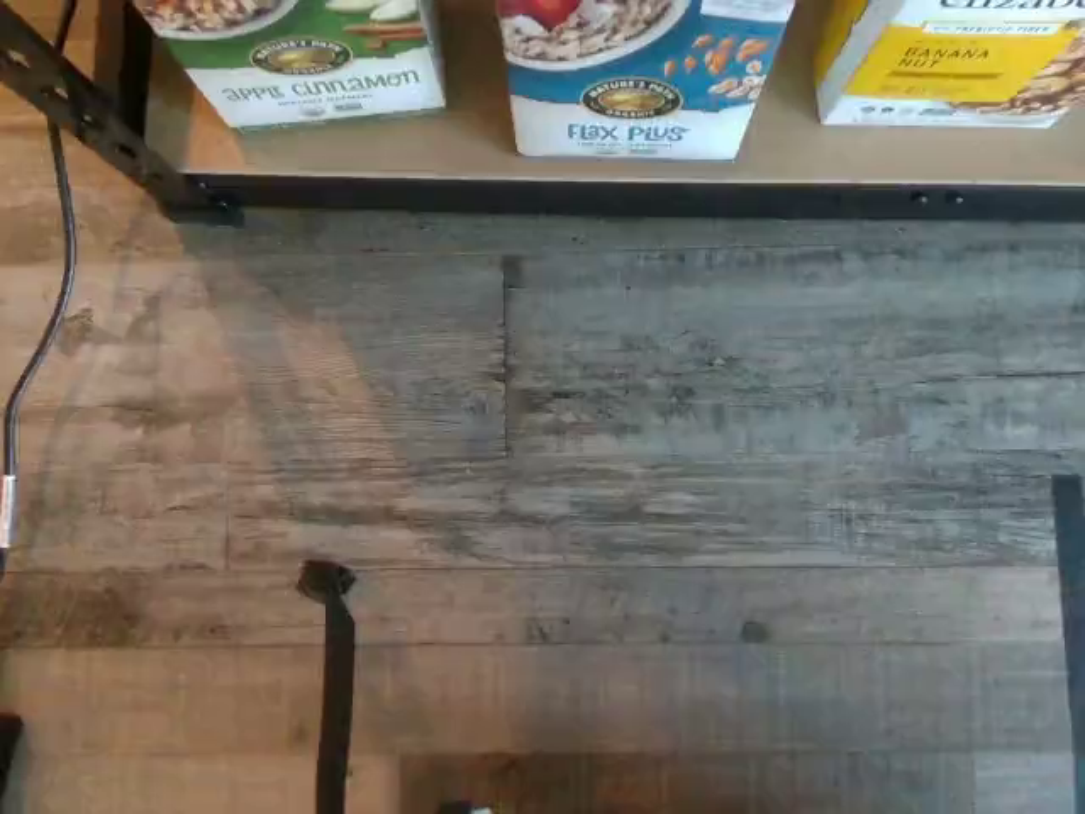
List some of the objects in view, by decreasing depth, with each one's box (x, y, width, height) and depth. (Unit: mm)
- green cereal box: [134, 0, 310, 127]; 509 mm
- yellow cereal box: [815, 0, 270, 127]; 502 mm
- blue cereal box: [498, 0, 295, 159]; 487 mm

